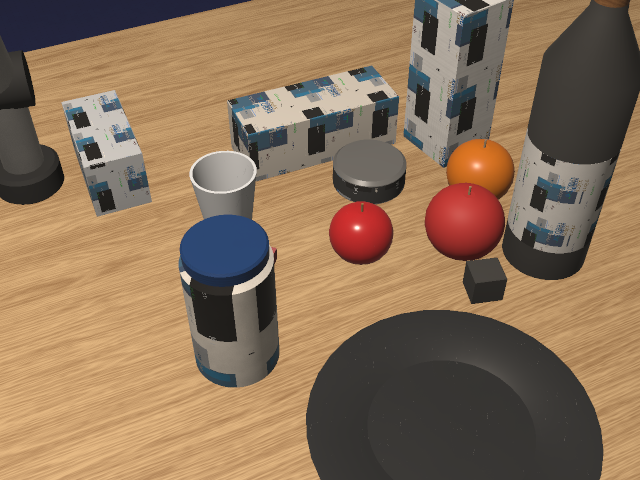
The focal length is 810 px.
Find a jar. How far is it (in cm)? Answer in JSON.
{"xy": [230, 299], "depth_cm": 65.7}
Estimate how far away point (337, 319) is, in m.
0.81
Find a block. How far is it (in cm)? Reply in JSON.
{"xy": [484, 280], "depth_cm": 79.9}
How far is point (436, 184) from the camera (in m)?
0.95
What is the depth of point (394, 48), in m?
1.17
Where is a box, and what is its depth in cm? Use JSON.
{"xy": [107, 152], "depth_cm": 88.2}
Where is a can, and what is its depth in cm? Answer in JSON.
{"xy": [369, 171], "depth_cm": 91.6}
